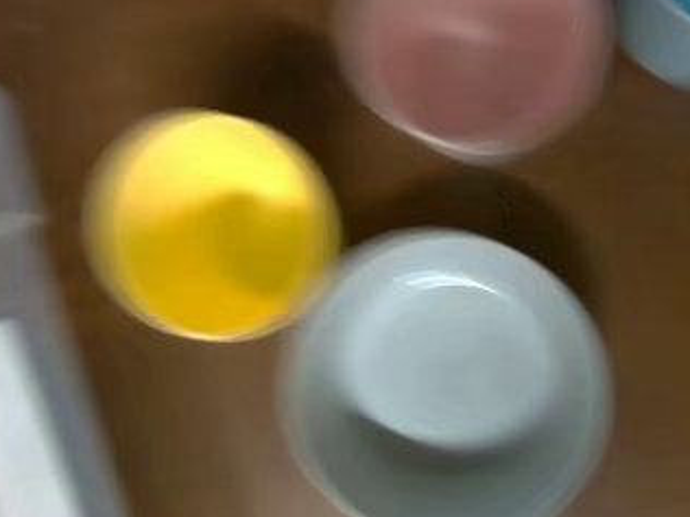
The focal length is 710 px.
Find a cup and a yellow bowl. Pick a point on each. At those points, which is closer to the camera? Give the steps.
Cup: pixel (682, 27), depth ≈ 21.8 cm
Yellow bowl: pixel (210, 217), depth ≈ 26.0 cm
Compare the depths: 21.8 < 26.0
Closer to the camera: cup
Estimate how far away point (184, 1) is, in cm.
31.3
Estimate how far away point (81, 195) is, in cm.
32.6
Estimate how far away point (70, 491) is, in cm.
33.8
